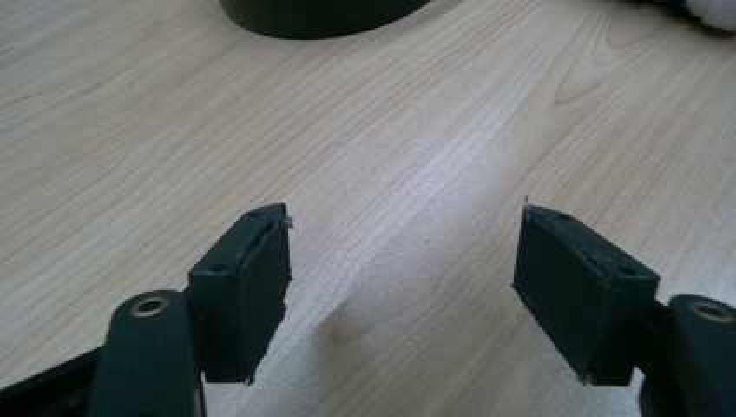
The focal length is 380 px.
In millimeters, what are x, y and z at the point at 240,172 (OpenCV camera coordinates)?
(-53, -15, 156)

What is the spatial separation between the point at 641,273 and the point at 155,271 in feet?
0.469

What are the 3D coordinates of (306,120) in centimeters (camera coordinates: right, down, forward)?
(-2.8, -3.9, 16.8)

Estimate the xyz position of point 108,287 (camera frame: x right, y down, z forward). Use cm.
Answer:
(-9.3, 2.8, 13.3)

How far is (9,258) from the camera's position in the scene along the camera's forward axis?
0.477ft

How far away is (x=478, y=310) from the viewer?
0.376 feet

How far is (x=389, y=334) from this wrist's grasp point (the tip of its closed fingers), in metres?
0.031

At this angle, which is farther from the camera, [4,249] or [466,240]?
[4,249]

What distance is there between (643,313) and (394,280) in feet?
0.229

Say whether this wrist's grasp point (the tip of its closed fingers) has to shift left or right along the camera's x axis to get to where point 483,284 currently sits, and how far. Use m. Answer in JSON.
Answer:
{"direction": "right", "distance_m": 0.027}

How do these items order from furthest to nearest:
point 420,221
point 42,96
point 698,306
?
point 42,96
point 420,221
point 698,306

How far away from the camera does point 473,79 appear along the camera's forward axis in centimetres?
17.0

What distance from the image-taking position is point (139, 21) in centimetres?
23.3

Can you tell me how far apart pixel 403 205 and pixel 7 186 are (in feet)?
0.577

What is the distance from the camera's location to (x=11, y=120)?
193mm

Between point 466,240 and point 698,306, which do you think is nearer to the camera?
point 698,306

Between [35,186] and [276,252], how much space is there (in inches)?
5.84

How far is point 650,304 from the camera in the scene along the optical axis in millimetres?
65

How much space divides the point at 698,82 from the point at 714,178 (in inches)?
1.97

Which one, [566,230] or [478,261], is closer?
[566,230]

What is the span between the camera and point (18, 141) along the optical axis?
0.183m

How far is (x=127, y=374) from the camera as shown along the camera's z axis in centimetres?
5.2

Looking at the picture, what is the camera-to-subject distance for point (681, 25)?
0.566 feet

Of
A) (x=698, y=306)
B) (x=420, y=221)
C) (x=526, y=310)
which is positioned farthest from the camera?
(x=420, y=221)

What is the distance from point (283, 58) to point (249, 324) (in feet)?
0.524

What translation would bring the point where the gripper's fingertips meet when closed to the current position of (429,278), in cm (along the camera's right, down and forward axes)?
(1.0, 1.5, 0.8)

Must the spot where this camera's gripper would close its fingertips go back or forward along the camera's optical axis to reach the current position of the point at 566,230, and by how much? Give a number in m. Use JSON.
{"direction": "back", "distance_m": 0.033}
